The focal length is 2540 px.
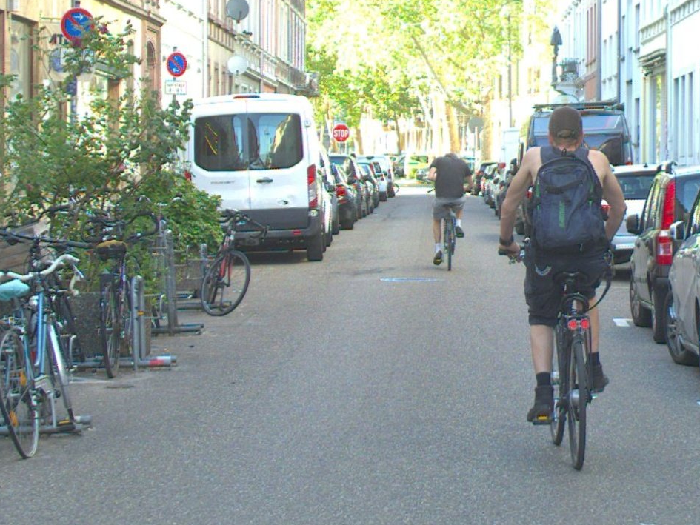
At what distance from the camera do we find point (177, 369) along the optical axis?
733 inches

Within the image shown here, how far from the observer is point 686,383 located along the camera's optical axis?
18.0 m

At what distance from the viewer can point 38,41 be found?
39.7 metres

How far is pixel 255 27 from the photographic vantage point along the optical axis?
7537 centimetres

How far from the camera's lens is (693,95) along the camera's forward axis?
201ft

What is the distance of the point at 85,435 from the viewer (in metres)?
13.9

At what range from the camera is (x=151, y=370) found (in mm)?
18596

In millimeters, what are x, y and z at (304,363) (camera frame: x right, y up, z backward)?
(-344, -759, -19225)

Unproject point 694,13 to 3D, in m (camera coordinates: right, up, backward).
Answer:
(8.36, 5.99, -61.22)

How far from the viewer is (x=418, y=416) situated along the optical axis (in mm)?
14922

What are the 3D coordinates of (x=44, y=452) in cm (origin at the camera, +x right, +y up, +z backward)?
(-159, -98, -1329)

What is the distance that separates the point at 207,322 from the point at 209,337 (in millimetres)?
2045

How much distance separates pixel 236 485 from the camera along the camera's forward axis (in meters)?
12.0
